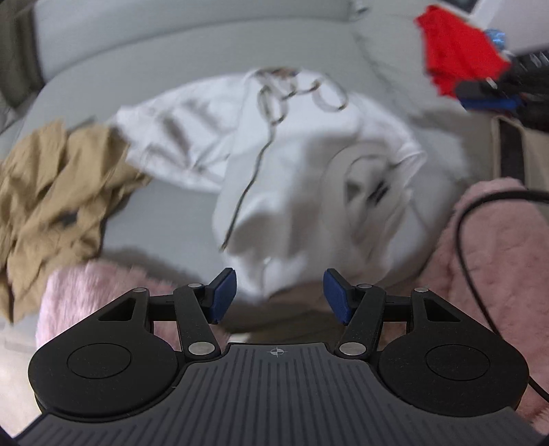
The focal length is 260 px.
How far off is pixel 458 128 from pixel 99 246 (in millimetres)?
549

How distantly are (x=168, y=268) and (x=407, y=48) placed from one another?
0.583 m

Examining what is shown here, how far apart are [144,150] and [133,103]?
0.162m

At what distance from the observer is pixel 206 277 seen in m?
0.226

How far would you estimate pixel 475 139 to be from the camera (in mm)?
336

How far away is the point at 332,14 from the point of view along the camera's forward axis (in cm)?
50.7

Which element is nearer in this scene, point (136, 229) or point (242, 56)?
point (136, 229)

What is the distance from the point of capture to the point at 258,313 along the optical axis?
0.768 feet

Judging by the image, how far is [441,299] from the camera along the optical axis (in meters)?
0.081

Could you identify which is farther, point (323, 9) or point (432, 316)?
point (323, 9)

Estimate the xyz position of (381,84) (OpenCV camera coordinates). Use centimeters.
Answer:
(19.4, -25.3, 42.4)

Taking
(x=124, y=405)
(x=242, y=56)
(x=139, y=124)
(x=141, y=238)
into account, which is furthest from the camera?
(x=242, y=56)

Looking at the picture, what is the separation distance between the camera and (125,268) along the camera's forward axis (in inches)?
8.63

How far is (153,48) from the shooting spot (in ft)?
1.369

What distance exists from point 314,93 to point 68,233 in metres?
0.314

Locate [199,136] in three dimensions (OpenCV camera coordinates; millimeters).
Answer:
(-102, -99, 301)

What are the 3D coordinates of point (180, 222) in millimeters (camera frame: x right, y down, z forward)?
(-99, 7, 241)

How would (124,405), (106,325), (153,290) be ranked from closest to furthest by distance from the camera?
(124,405) < (106,325) < (153,290)

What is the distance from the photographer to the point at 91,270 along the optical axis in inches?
6.88

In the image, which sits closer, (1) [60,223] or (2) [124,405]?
(2) [124,405]

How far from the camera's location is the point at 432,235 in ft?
0.867

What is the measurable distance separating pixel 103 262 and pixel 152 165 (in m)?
0.117

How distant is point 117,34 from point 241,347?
719 mm
